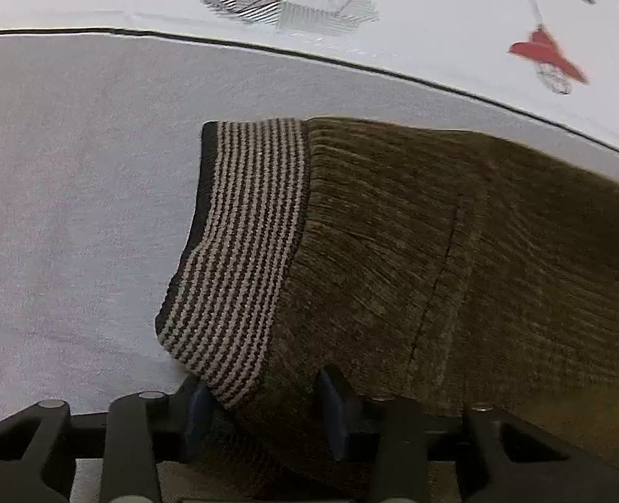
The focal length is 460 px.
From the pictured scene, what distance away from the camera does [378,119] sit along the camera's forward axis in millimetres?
270

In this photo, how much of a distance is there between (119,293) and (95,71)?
0.149 m

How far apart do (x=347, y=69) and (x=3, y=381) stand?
0.275 meters

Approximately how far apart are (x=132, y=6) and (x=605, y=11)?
0.471 metres

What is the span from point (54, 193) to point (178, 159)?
74 millimetres

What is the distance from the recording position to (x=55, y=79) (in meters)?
0.249

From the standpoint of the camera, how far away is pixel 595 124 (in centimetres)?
30.6

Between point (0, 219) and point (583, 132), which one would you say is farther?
point (583, 132)

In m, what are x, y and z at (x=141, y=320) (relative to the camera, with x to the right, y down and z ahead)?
(-0.083, 0.034, 0.213)

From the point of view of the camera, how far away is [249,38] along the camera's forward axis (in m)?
0.278

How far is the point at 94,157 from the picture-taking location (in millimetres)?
237

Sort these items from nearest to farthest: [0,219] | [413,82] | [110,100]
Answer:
[0,219] < [110,100] < [413,82]

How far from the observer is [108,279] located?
217 millimetres

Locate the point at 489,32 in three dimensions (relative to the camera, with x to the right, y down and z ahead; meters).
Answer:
(0.147, -0.175, 0.317)

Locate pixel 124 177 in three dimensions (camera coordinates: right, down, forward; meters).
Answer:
(-0.101, -0.041, 0.235)

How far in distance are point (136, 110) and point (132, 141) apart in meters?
0.022

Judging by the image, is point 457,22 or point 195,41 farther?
point 457,22

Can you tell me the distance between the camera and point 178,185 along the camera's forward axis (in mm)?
238

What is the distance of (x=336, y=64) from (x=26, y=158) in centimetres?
20.4

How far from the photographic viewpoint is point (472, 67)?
11.79 inches

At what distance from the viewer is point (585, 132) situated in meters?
0.300

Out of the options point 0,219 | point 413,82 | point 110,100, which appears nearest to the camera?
point 0,219

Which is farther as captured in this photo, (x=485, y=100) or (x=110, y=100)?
(x=485, y=100)
